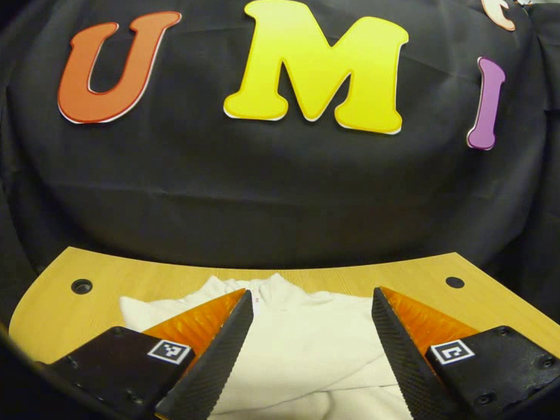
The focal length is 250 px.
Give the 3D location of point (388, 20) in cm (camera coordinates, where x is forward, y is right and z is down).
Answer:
(30.6, 19.8, -42.7)

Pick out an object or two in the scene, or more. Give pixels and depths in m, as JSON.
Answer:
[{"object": "small black-and-white square marker", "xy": [452, 351], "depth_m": 0.056}]

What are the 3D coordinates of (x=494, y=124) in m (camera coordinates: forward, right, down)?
(0.395, 0.525, -0.236)

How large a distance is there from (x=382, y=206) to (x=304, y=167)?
191 millimetres

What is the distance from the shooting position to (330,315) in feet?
1.212

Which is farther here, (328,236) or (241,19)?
(328,236)

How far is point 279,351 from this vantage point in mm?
284

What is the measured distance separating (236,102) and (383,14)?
366 mm

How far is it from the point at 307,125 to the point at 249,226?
0.236 meters

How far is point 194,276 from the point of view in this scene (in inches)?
17.76

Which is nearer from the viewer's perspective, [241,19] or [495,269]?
[241,19]

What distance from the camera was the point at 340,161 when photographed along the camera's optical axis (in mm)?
420

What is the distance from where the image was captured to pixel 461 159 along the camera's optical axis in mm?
438

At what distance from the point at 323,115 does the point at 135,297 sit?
0.495 m

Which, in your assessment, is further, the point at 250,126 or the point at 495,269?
the point at 495,269

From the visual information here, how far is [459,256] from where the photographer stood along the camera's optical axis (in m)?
0.529

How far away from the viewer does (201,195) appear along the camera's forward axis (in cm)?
43.4

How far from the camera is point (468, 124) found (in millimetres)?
400
